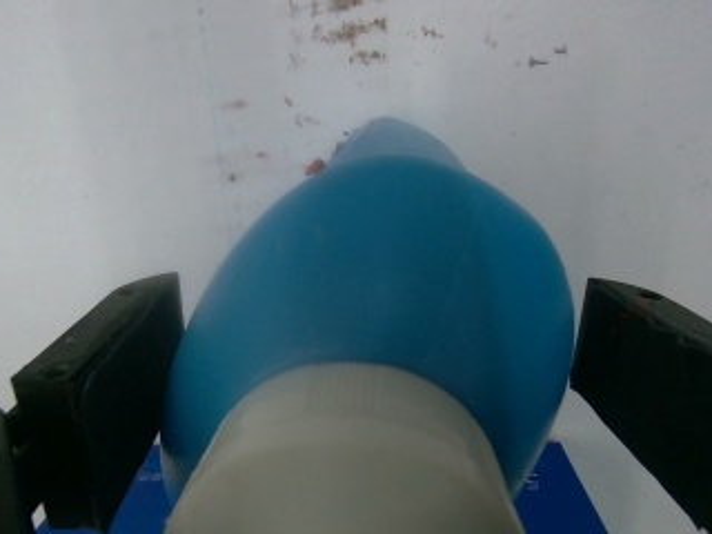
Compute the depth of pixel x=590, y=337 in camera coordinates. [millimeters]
95
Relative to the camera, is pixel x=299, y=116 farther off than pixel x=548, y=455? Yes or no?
No.
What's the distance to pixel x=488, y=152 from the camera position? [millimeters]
214
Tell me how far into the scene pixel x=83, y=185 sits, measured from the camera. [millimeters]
221
